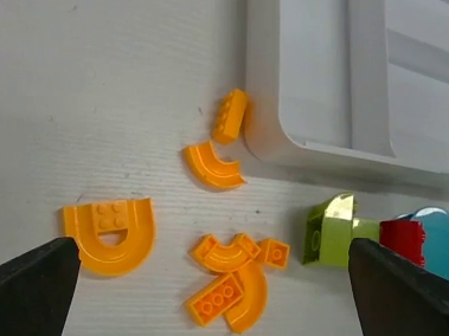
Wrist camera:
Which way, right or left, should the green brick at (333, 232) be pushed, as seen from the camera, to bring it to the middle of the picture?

Left

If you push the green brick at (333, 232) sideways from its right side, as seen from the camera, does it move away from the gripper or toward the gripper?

Toward the gripper

